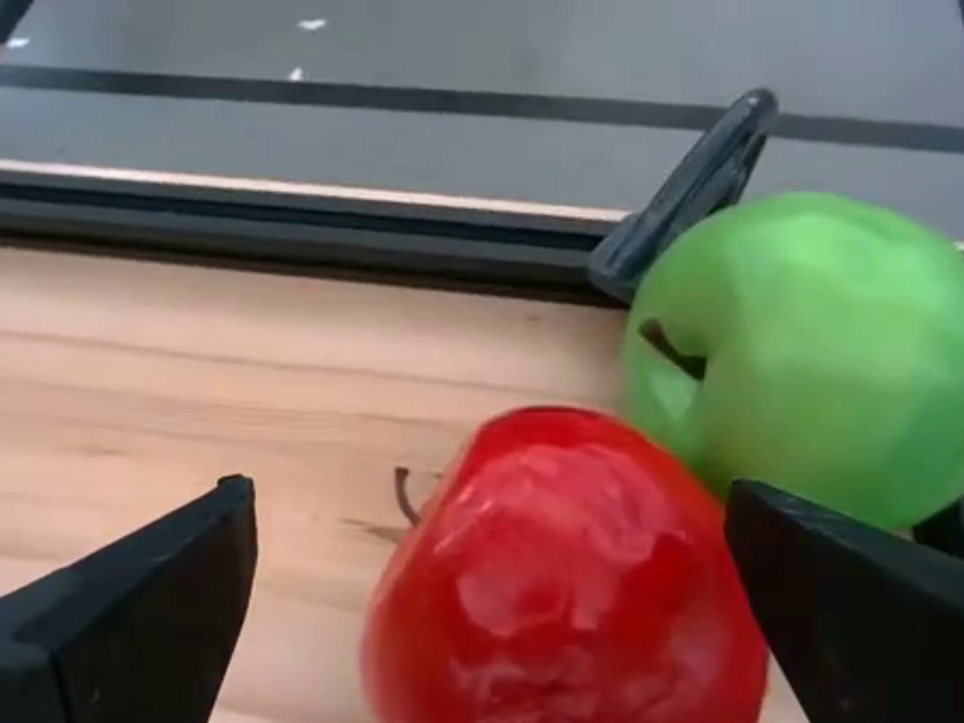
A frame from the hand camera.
Operator: Am I, at my fingertips, closer than 1 inch to the red apple located at x=560, y=585?
Robot: yes
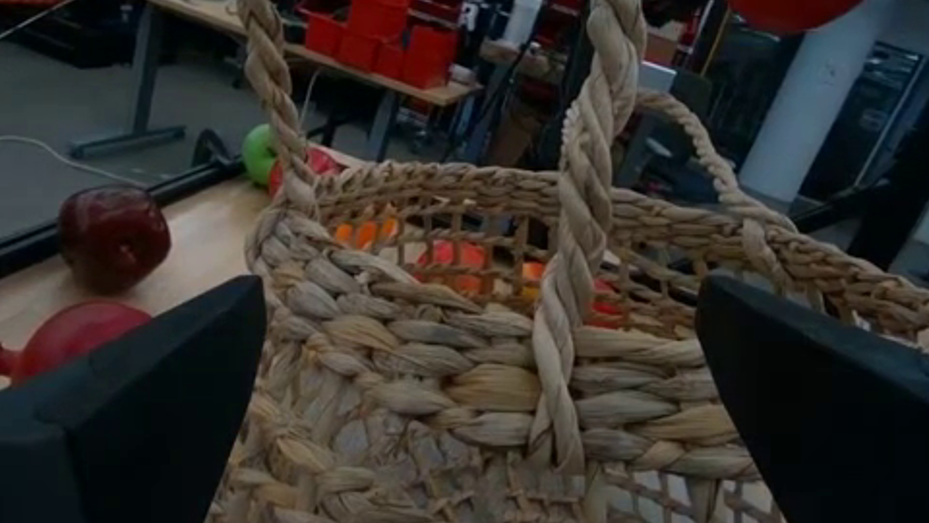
Operator: Am I, at my fingertips, closer than 2.8 inches to the loop handle located at x=587, y=136?
Robot: yes
